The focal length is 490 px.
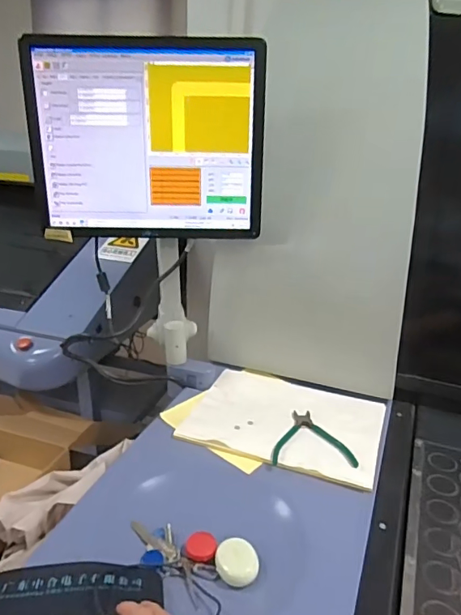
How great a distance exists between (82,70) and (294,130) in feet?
1.216

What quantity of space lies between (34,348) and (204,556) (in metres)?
0.975

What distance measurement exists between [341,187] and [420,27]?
339mm

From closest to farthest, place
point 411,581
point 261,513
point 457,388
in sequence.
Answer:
point 411,581, point 261,513, point 457,388

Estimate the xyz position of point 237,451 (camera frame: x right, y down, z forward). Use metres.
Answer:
(0.011, 0.220, 0.742)

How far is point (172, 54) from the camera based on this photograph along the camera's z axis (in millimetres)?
731

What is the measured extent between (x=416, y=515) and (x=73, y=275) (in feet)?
4.110

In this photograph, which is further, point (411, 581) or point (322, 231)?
point (322, 231)

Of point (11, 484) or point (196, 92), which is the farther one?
point (11, 484)

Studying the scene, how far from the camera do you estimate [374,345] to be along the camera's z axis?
887mm

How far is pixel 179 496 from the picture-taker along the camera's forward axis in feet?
2.210

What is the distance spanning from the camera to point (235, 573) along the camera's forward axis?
57.7 centimetres

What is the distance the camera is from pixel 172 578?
571mm

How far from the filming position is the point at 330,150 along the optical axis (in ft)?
2.841

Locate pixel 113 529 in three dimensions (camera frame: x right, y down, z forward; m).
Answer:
(-0.149, 0.282, 0.617)

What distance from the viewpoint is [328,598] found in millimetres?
539

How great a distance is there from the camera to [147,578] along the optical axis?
0.564 metres

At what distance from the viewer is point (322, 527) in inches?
24.54

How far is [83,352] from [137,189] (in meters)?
0.818

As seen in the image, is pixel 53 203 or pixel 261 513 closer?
pixel 261 513

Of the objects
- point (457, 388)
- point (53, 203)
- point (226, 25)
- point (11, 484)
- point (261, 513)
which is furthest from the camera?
point (226, 25)

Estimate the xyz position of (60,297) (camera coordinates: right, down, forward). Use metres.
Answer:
(-0.534, -0.031, 1.523)

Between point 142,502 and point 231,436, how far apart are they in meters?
0.177
